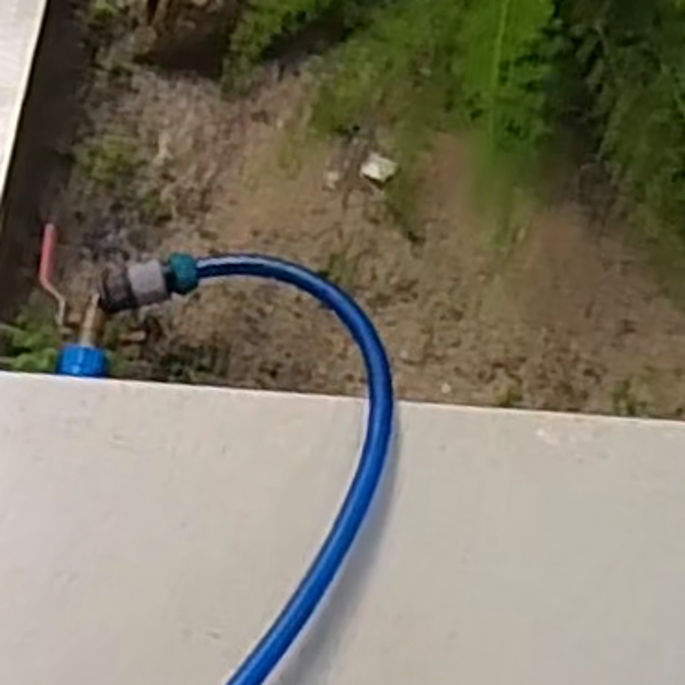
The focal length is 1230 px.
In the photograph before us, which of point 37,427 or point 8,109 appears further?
point 8,109

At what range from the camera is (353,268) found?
104.7 cm

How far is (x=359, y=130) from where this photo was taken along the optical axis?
43.15 inches

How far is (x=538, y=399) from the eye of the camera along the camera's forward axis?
993 millimetres

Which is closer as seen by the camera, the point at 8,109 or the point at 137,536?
the point at 137,536

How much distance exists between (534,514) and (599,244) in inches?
12.31

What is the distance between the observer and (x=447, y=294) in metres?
1.037

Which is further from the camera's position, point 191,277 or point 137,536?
point 191,277

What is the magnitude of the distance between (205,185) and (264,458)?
319mm

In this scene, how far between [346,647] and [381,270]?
0.355 metres

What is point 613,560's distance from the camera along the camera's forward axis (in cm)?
83.4

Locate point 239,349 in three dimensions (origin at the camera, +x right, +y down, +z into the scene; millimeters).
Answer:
(-85, 5, 1008)

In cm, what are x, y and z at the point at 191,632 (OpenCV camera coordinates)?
(-9.5, 18.0, 78.8)

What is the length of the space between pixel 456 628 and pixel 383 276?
0.336m

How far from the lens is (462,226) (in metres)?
1.062

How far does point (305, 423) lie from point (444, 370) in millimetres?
177

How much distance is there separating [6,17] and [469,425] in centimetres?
51.6

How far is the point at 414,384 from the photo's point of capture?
0.994m

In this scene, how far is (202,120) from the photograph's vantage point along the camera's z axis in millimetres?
1096

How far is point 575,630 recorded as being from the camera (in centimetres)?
81.0

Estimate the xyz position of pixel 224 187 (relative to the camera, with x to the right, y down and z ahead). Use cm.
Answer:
(-10.4, -13.7, 107.5)
